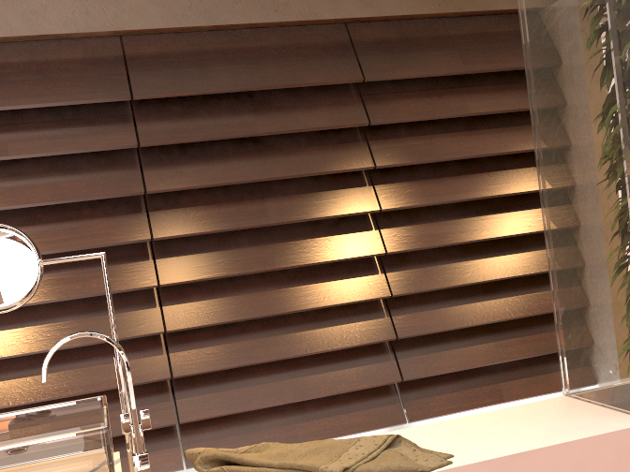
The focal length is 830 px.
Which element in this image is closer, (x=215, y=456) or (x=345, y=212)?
(x=215, y=456)

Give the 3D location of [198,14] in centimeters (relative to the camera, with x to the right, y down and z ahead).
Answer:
(-48, -92, 353)

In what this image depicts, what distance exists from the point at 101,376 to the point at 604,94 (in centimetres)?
233

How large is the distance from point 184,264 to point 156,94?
0.70 m

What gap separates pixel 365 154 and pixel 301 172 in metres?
0.31

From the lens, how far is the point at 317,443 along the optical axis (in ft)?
5.68

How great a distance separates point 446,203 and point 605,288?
2.02 meters

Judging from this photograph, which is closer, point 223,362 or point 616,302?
point 616,302

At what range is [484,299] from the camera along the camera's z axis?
12.5 ft

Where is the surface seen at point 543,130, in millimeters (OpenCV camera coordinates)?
(547, -252, 1982)

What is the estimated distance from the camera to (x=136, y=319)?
11.1ft

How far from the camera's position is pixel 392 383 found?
3.63 m

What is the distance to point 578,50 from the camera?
5.92 feet

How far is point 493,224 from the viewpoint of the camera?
379 centimetres

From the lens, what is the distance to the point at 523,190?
380 centimetres

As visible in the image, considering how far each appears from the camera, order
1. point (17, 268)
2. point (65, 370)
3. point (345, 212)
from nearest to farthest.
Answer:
1. point (17, 268)
2. point (65, 370)
3. point (345, 212)

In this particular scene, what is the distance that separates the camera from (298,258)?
354 cm

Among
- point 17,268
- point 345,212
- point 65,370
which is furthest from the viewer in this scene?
point 345,212

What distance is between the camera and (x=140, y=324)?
11.1 feet

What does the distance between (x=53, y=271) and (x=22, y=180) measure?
0.37 metres

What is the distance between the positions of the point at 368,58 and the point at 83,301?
160 cm

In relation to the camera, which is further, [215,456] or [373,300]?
[373,300]

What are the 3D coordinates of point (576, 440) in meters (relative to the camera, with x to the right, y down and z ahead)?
(0.53, 0.42, 1.65)
